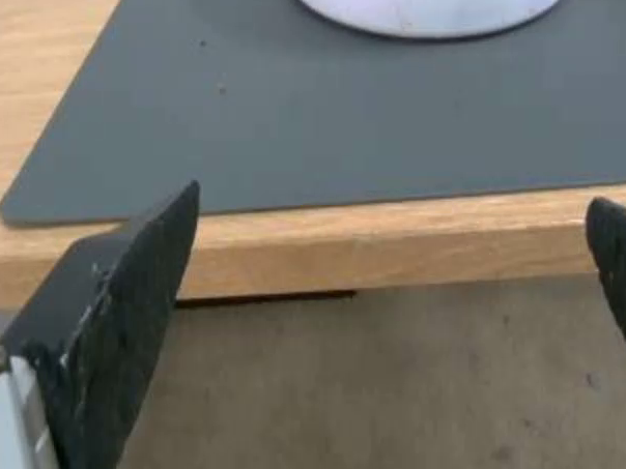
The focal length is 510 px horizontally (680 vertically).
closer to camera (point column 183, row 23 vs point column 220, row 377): Point column 183, row 23.
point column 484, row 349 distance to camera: 104.1 cm.
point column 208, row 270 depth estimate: 20.5 cm.
